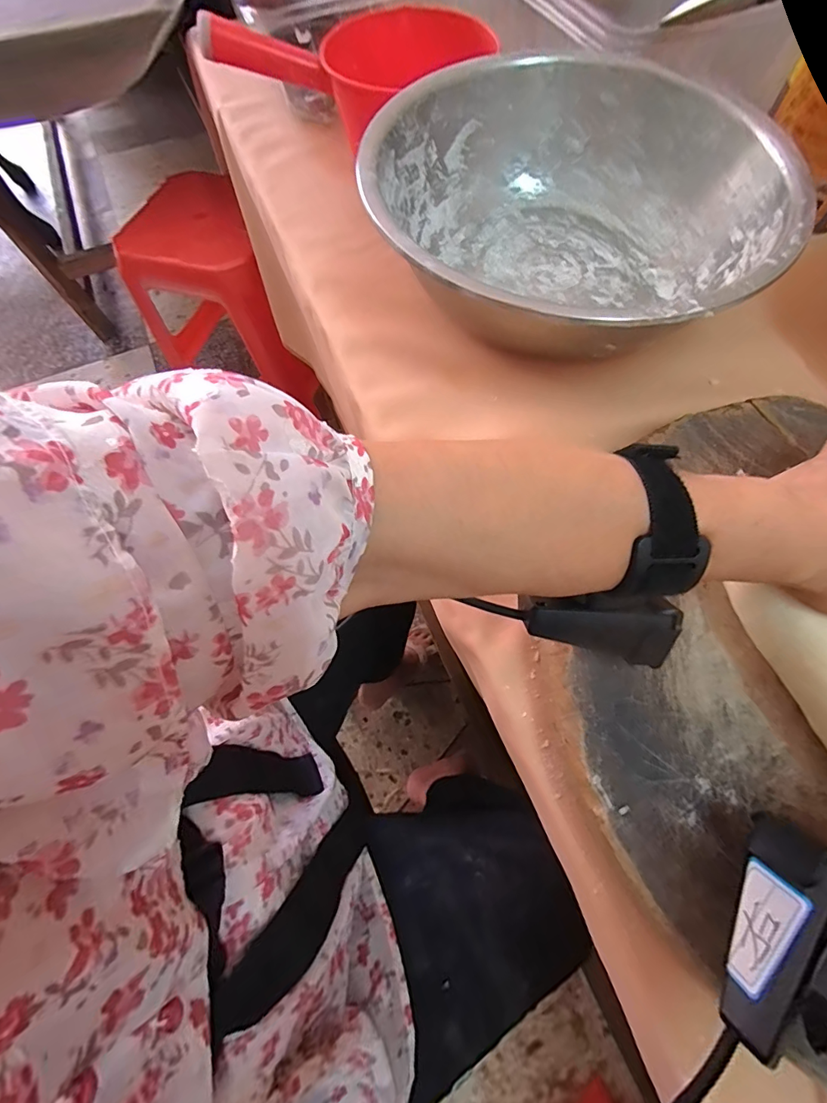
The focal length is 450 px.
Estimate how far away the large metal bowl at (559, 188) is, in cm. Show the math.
Endpoints: (358, 194), (817, 197)
Actual size ≈ 40.3 cm
Size in pixels = √((817 - 358)² + (197 - 194)²) = 459 px
Distance = focal length × actual size / size in pixels = 450 × 40.3 / 459 = 39.5 cm
